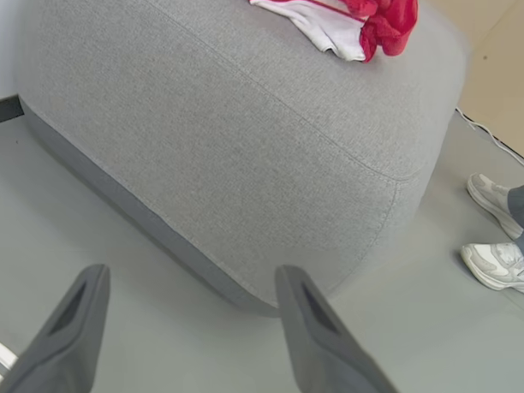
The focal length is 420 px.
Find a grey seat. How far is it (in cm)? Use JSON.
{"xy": [256, 143], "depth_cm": 43.4}
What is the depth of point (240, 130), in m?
0.436
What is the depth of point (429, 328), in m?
0.805
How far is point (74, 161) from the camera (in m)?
0.636
